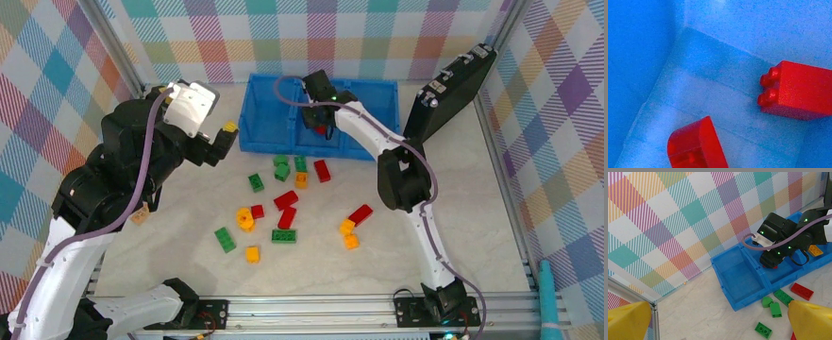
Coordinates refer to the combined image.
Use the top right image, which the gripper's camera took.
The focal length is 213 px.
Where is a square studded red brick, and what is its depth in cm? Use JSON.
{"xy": [800, 89], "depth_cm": 13.9}
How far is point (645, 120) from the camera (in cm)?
16.2
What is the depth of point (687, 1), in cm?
14.7
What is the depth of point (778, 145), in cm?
16.2
